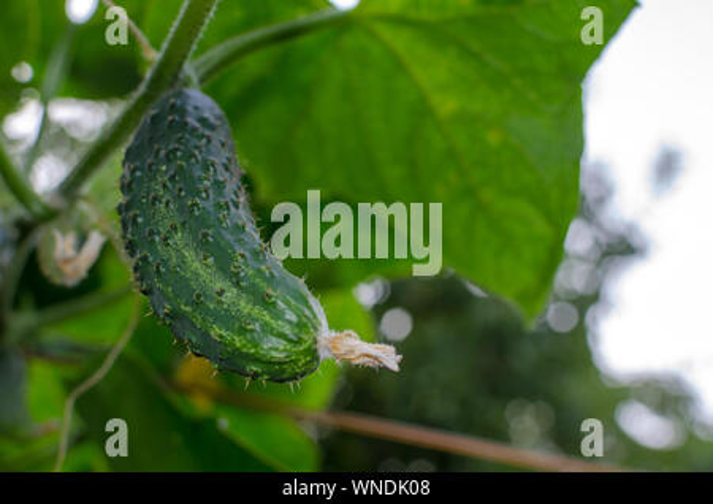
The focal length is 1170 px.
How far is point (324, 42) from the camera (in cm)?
50.5
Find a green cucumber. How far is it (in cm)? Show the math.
Position in the image: (219, 251)
Edge pixels: (140, 127), (298, 378)
Size in pixels = sqrt((298 - 140)^2 + (378 - 127)^2) = 297 px
True size ≈ 8.7 cm
Depth = focal length * true size / size in pixels = 1170 * 8.7 / 297 = 34.3 cm
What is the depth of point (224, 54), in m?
0.414
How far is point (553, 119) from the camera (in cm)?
48.0
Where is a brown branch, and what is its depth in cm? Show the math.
Position in the image: (404, 433)
Edge pixels: (170, 385), (620, 468)
Size in pixels = sqrt((620 - 170)^2 + (468 - 385)^2) = 458 px
True size ≈ 18.5 cm
Depth = focal length * true size / size in pixels = 1170 * 18.5 / 458 = 47.3 cm
